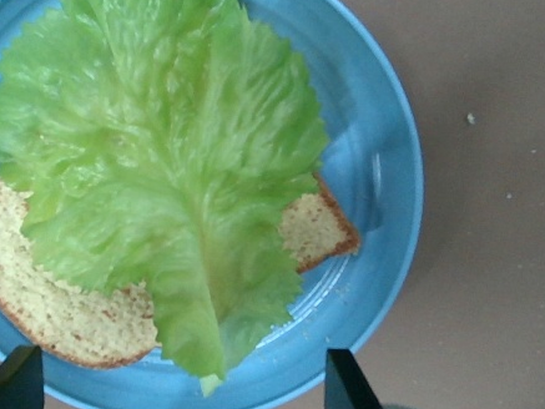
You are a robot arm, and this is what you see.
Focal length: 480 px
### Is the lettuce leaf thinner than 30 centimetres across? Reply YES or NO.
YES

### Going by the image alone, is the lettuce leaf on the right or the left of the blue plate at (368,151)?
left

